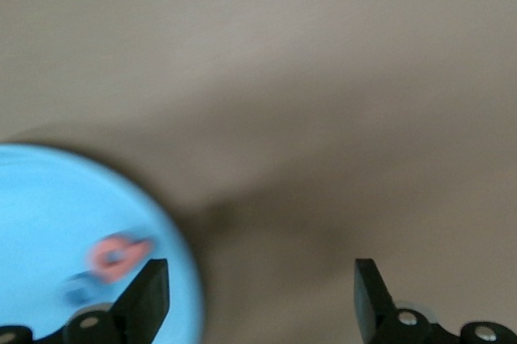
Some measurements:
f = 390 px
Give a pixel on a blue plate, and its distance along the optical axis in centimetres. <22, 212>, 22.5 cm
